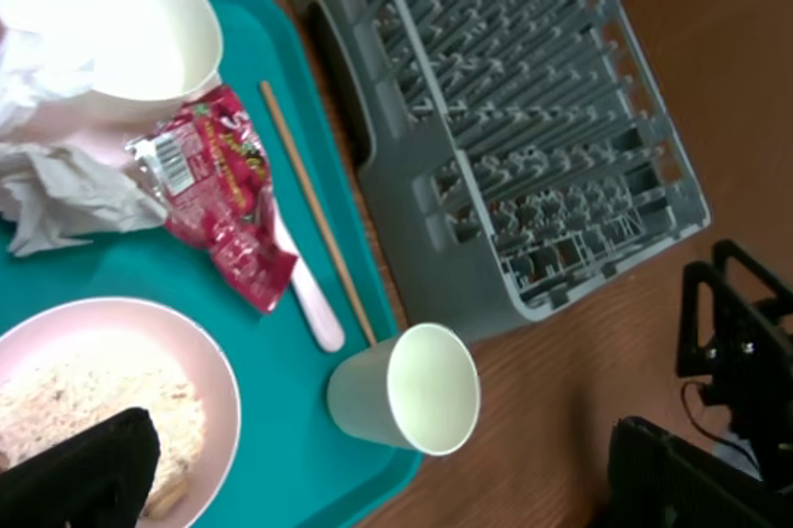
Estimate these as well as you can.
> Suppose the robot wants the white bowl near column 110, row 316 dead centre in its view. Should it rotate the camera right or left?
left
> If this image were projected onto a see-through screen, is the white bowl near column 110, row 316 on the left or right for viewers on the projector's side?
left
